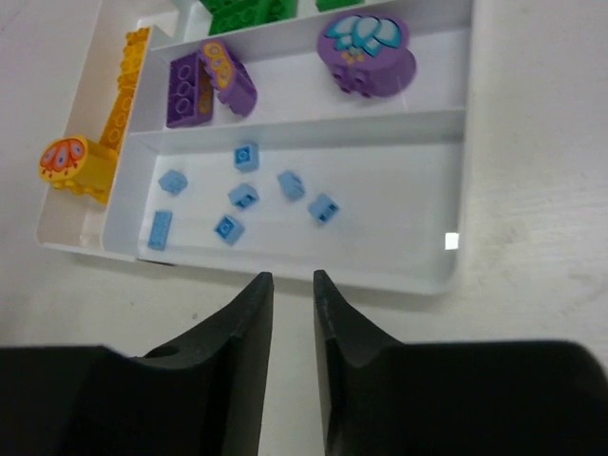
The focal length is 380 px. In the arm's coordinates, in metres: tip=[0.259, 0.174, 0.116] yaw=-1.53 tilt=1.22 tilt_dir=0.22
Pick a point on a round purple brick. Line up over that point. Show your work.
Round purple brick: at (366, 52)
Spot straight below the gripper: (368, 303)
Offset right in the picture ≈ 0.021 m
Offset up in the picture ≈ 0.150 m
Picture right, in the arm's axes = (cos(yaw), sin(yaw)) = (cos(-1.53), sin(-1.53)) = (0.041, -0.999)
Picture up, in the arm's axes = (-sin(yaw), cos(yaw)) = (0.999, 0.041)
Move = offset right × picture right + offset up × picture up = 0.021 × (0.041, -0.999) + 0.150 × (0.999, 0.041) = (0.151, -0.015) m
New position = tip + move = (0.259, 0.174) + (0.151, -0.015) = (0.410, 0.159) m
Distance to move = √(0.151² + (-0.015)²) = 0.152 m
Lined up before the move (within 0.02 m)? 0.152 ≥ 0.02, so no
